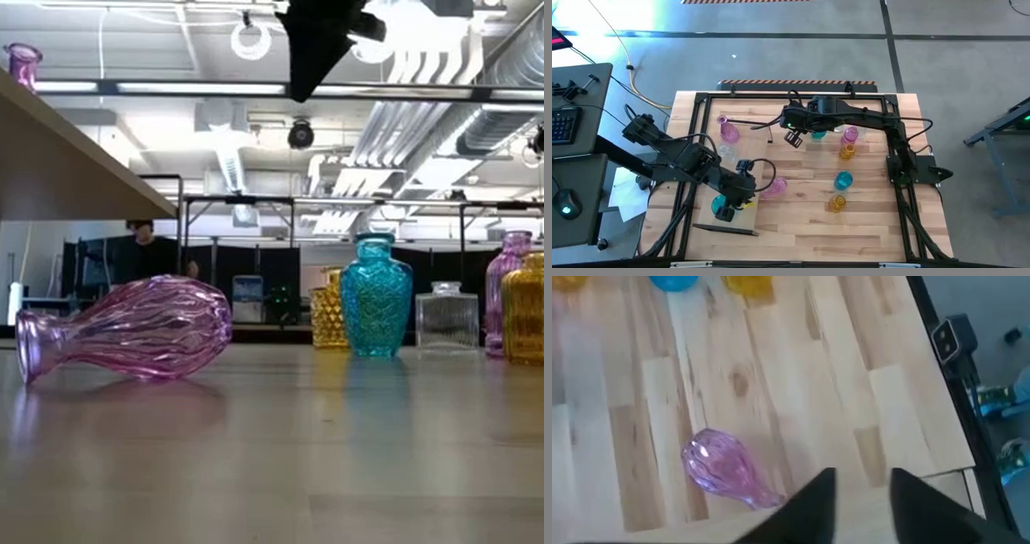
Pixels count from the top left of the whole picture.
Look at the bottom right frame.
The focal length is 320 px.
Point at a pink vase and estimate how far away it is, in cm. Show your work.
Location: (723, 469)
Opposite edges: (714, 493), (750, 458)
Apparent size = √((750 - 714)² + (493 - 458)²) = 50 px
Real size ≈ 4.8 cm
Distance = focal length × real size / apparent size = 320 × 4.8 / 50 = 30.7 cm
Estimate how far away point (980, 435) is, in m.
0.397
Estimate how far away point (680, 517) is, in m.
0.348
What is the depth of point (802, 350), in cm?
40.3
